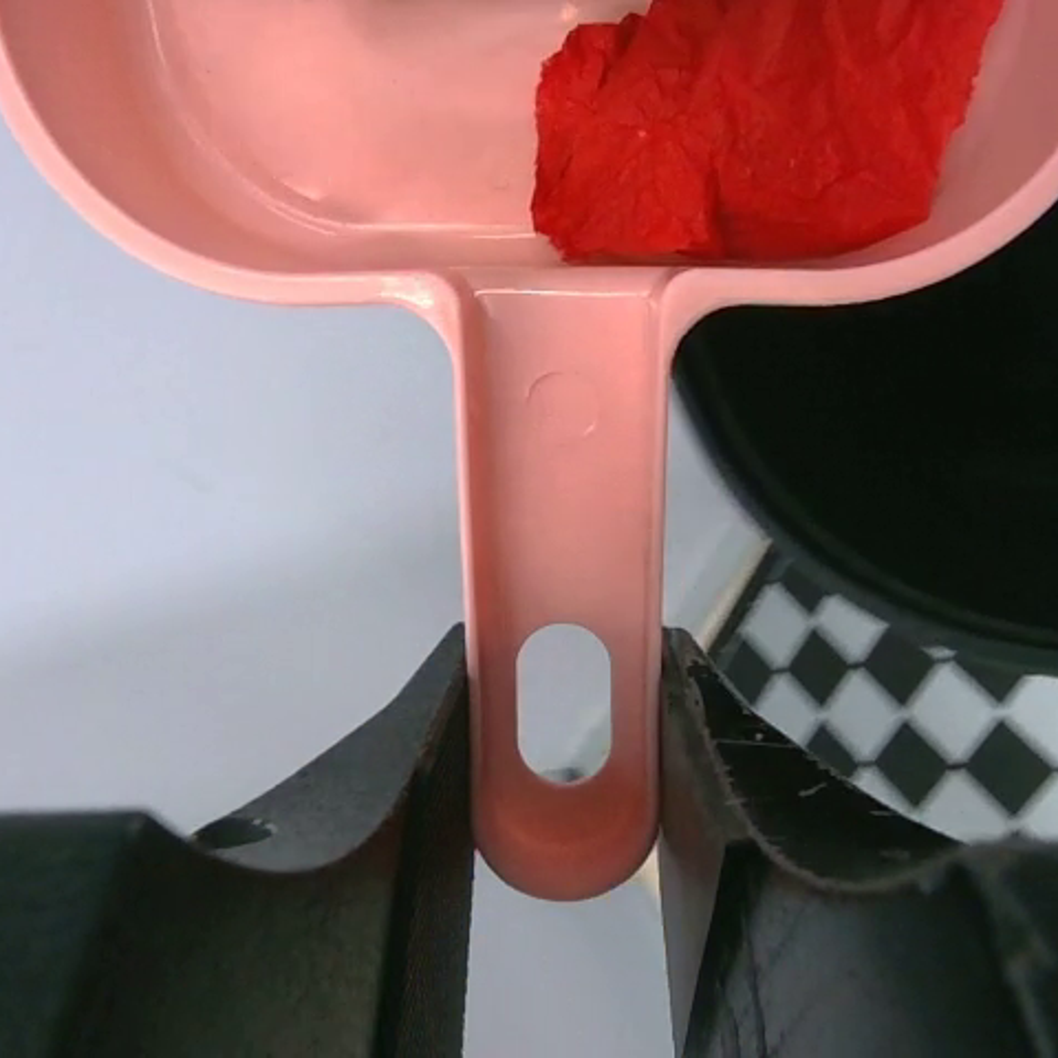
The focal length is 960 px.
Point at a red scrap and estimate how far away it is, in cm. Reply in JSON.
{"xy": [748, 120], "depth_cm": 12.6}
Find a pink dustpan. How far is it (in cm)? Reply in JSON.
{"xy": [281, 142], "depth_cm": 14.0}
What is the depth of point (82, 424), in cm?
36.8
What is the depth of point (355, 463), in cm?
43.2
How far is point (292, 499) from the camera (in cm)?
42.9
